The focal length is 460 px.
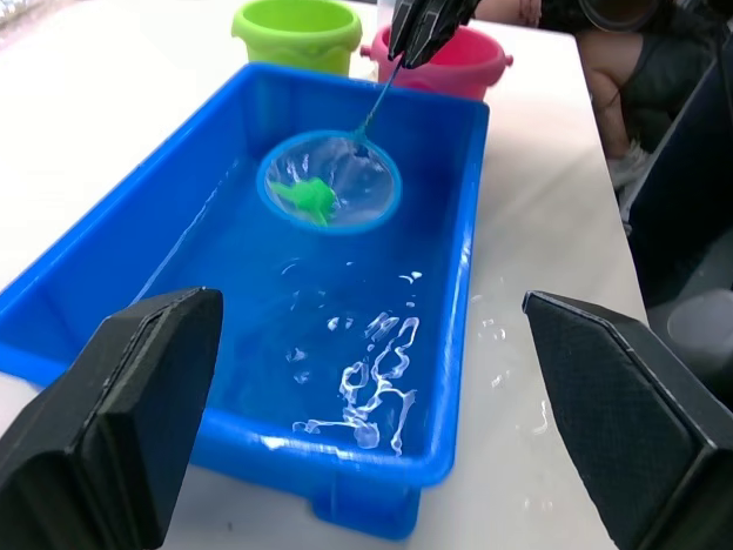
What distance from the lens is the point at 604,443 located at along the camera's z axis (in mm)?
70

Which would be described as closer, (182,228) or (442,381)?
(442,381)

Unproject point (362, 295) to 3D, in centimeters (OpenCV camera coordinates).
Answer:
(-0.3, 1.2, 28.0)

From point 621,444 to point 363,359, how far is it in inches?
7.40

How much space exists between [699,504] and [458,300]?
0.489 feet

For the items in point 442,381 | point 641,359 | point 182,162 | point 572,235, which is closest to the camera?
point 641,359

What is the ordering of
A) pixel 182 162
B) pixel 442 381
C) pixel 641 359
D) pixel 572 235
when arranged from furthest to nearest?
pixel 572 235 > pixel 182 162 > pixel 442 381 > pixel 641 359

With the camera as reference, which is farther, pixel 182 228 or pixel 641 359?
pixel 182 228

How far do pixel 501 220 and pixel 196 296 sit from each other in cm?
33.8

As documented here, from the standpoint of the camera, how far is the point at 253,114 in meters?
0.362

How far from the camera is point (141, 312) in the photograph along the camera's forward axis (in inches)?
2.90

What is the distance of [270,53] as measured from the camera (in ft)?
1.273

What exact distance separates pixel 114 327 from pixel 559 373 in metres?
0.076

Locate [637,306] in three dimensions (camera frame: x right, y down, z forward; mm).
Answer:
(193, 22, 329)

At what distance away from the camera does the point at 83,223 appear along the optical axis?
0.702 feet

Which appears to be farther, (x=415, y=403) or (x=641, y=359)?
(x=415, y=403)

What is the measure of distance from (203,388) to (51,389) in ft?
0.094

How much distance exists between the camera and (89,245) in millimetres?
213

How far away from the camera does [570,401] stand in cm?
8.0

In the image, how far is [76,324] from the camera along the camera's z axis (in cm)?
21.1

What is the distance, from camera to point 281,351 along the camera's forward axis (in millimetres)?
251

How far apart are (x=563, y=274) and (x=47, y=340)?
32.2 cm

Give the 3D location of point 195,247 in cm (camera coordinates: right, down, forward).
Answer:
(-10.9, -1.8, 29.1)
